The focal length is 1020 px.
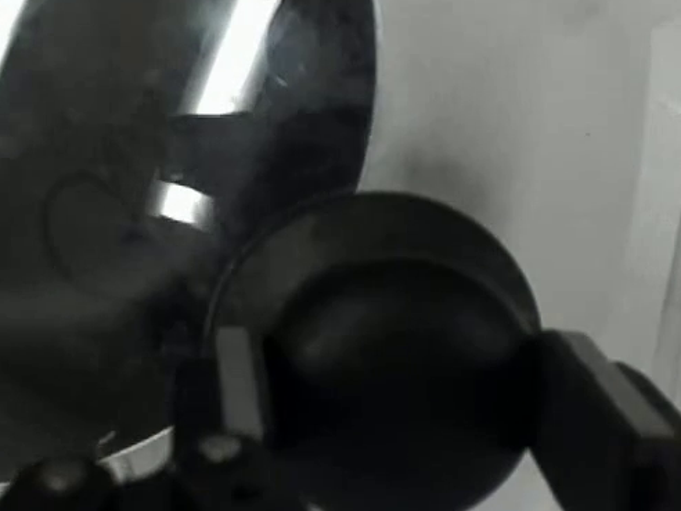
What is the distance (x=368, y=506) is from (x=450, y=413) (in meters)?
0.020

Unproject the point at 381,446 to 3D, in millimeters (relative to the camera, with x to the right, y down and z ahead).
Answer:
(6, 30, 162)

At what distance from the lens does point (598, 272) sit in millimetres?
414

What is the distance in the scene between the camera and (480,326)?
163 mm

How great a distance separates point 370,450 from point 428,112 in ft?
0.811

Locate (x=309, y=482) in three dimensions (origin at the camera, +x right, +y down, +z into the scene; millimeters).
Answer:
(-5, 36, 162)

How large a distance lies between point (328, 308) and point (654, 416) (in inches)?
1.94

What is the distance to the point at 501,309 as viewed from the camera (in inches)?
6.53

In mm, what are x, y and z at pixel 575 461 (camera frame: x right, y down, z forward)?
(34, 31, 155)

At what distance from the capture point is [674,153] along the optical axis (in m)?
0.406

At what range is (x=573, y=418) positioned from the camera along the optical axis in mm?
157

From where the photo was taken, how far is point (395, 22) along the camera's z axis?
15.12 inches

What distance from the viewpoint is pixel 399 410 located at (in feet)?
0.530

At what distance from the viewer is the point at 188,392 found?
0.142 meters

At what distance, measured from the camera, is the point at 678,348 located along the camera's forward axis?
1.392ft
